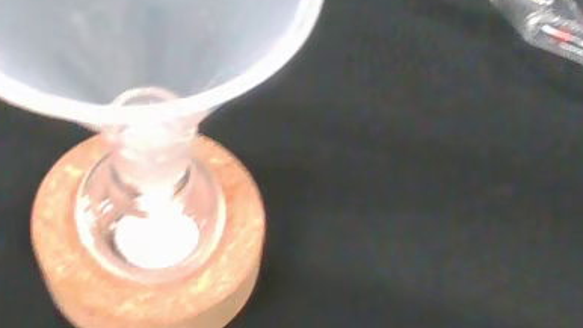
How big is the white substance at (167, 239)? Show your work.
Actual span: about 2.8 cm
Endpoints: (116, 245), (198, 236)
Span in pixels = sqrt((198 - 116)^2 + (245 - 236)^2) = 82 px
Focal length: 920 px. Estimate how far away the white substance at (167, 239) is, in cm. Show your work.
Depth = focal length * actual span / span in pixels = 920 * 2.8 / 82 = 31.4 cm
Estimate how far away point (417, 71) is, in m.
0.409
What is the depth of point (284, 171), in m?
0.375
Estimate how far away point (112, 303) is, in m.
0.309
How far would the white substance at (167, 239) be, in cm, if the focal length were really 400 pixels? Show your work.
Depth = focal length * actual span / span in pixels = 400 * 2.8 / 82 = 13.7 cm
